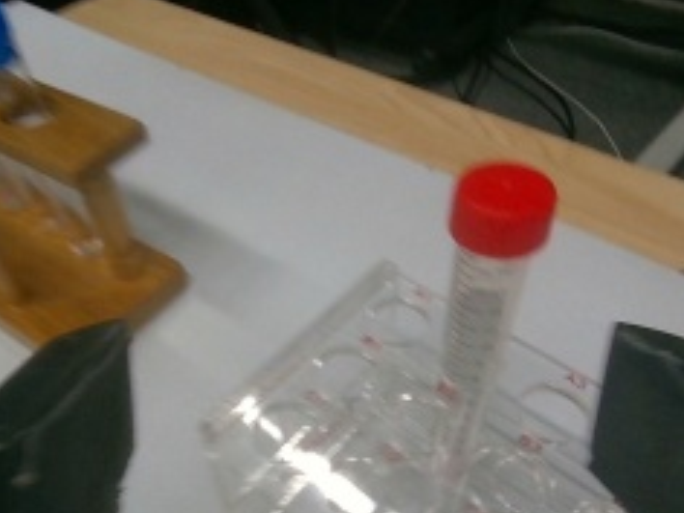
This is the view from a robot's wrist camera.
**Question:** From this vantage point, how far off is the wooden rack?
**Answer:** The distance from the camera to the wooden rack is 303 mm.

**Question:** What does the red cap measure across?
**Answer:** Measured across, the red cap comes to 20 mm.

